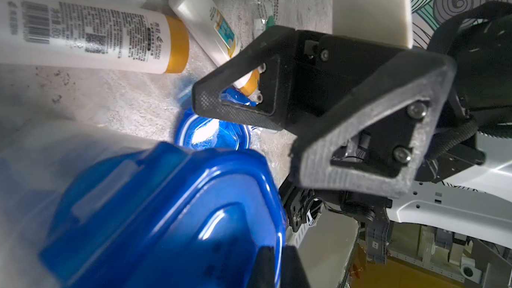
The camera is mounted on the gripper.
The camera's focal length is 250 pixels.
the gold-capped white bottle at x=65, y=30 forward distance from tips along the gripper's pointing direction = 8 cm
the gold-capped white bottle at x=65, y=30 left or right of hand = Left
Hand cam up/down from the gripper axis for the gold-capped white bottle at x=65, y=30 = Up
